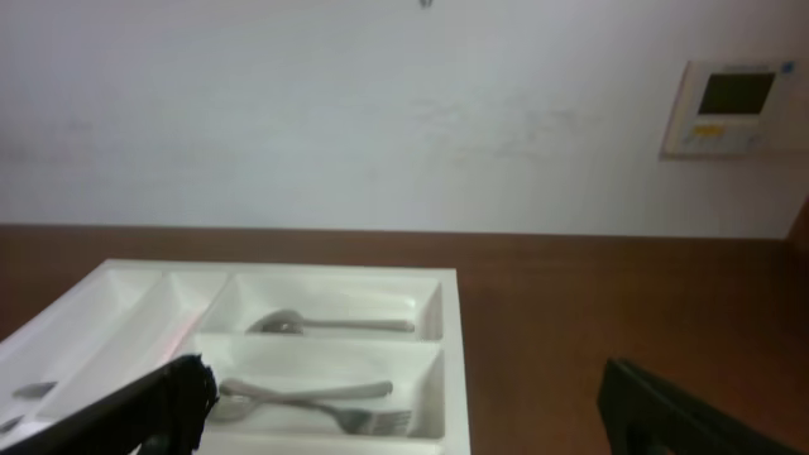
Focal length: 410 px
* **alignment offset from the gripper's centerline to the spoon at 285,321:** left by 0.13 meters, then down by 0.22 meters
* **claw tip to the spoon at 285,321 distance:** 0.39 meters
